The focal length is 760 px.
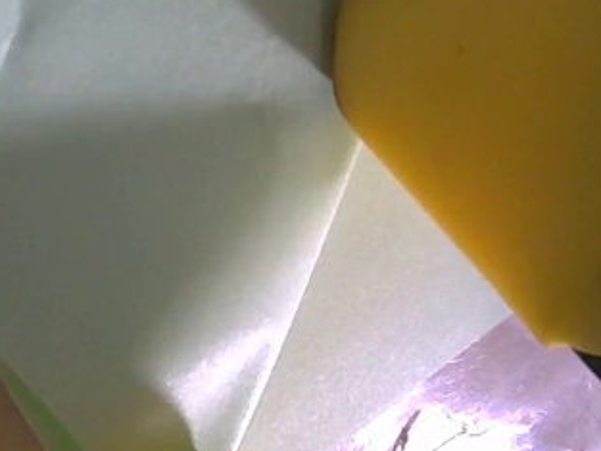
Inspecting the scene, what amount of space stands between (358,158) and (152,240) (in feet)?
0.09

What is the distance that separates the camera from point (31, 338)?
7.3 centimetres

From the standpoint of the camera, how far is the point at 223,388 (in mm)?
92

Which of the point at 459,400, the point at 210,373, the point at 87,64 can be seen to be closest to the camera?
the point at 87,64

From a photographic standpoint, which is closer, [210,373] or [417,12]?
[417,12]

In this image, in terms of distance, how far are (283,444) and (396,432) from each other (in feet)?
0.09

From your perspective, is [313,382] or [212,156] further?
[313,382]

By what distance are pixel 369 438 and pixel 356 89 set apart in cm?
6.3

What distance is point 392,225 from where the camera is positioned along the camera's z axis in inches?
4.01

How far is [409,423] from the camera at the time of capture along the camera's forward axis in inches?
5.01

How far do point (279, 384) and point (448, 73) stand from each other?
50mm

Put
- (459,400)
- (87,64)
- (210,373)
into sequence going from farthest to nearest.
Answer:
(459,400)
(210,373)
(87,64)

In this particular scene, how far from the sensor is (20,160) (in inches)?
2.57

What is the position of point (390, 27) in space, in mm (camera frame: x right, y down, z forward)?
(8, -19, 73)

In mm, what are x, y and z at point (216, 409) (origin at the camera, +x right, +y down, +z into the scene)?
(-10, 23, 92)

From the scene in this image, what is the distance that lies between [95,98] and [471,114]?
33 millimetres

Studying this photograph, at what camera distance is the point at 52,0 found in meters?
0.06

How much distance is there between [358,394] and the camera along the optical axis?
0.372 feet

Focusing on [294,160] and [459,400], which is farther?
[459,400]

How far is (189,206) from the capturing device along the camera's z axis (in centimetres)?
7.8

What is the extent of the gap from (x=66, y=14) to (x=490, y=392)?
10.6 centimetres

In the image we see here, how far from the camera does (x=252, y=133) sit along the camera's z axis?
0.08 metres

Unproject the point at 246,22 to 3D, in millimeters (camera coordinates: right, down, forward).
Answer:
(-5, -20, 75)
